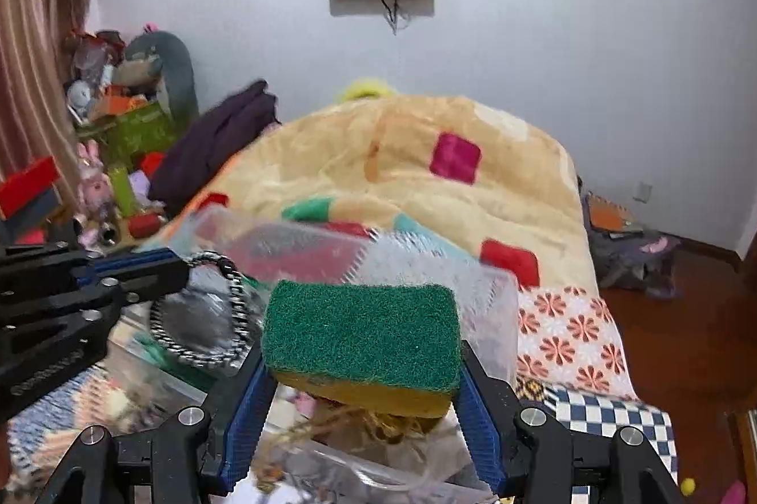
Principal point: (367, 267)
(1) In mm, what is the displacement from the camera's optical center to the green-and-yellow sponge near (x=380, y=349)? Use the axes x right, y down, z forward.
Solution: (6, 25, 99)
